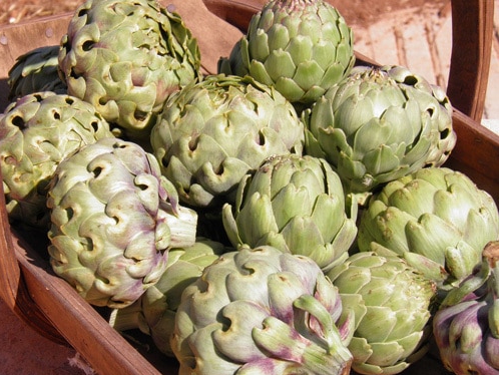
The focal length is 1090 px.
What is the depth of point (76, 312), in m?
0.65
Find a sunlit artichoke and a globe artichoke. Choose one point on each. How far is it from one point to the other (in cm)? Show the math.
Sunlit artichoke: at (113, 223), depth ≈ 64.3 cm
Globe artichoke: at (261, 334), depth ≈ 59.1 cm
Offset across the image ≈ 10.4 cm
Depth offset = 64.3 − 59.1 = 5.2 cm
Total distance = √(offset across the image² + depth offset²) = √(10.4² + 5.2²) = 11.6 cm
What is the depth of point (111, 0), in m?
0.77
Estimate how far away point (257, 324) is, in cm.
59.6
